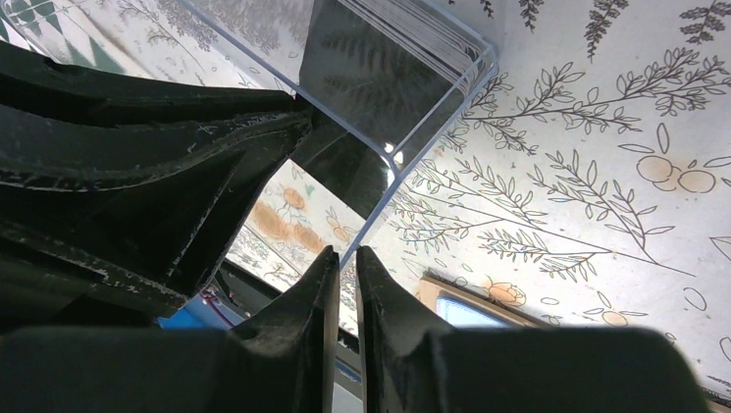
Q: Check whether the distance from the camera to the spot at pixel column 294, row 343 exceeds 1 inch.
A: yes
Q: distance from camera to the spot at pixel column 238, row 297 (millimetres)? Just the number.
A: 523
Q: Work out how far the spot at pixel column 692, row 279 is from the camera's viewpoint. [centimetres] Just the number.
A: 14.3
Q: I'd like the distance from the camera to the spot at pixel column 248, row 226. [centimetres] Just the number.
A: 35.4
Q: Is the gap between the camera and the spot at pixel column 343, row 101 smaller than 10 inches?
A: yes
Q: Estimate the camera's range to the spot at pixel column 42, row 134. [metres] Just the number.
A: 0.076
